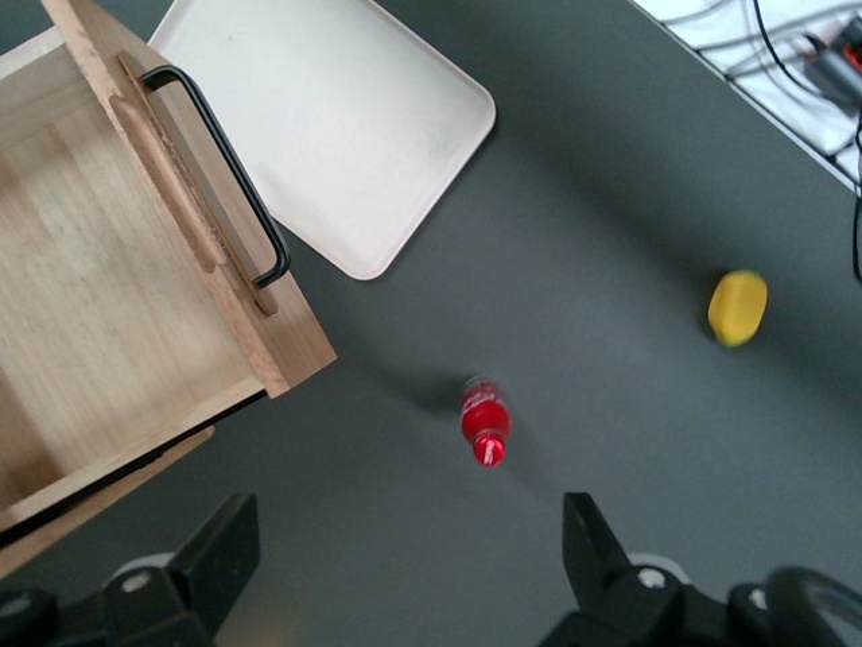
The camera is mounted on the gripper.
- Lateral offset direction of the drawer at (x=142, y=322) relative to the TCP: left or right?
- left
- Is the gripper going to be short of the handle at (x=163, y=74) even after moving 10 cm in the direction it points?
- yes
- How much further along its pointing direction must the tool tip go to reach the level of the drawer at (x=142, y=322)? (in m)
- 0.285 m
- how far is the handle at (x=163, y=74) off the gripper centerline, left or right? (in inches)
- left by 7.0 in
